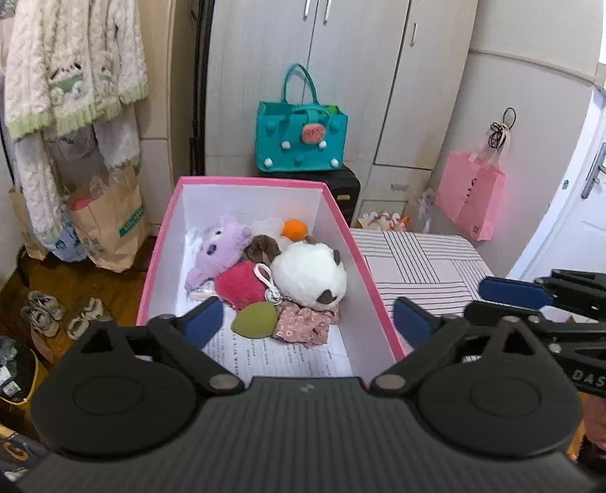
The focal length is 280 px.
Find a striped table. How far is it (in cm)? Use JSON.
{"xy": [424, 262], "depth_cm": 47.4}
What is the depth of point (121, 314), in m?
0.949
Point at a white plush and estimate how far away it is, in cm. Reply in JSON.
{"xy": [309, 275], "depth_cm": 29.0}
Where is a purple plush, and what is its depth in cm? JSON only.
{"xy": [218, 247], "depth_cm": 31.2}
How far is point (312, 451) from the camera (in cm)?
4.0
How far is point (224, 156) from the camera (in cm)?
102.6
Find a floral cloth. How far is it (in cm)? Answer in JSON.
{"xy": [303, 322], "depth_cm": 28.7}
